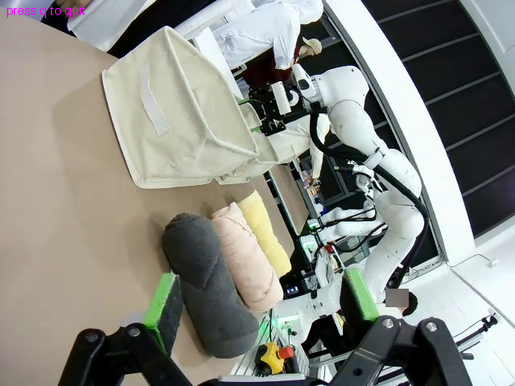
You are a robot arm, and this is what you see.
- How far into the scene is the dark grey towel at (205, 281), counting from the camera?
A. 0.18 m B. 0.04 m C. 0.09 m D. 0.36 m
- D
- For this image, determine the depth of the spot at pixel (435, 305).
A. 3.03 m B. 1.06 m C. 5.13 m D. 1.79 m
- A
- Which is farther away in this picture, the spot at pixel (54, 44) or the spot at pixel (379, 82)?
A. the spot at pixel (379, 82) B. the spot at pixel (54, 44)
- A
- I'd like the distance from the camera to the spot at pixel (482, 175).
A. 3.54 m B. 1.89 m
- A
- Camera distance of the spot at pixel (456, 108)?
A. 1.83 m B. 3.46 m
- B
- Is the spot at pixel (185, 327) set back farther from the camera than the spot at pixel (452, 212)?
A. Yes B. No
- B
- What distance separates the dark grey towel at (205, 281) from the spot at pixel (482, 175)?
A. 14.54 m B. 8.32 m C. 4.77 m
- C
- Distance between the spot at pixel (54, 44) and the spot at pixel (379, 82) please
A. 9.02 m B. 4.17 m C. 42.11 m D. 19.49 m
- B
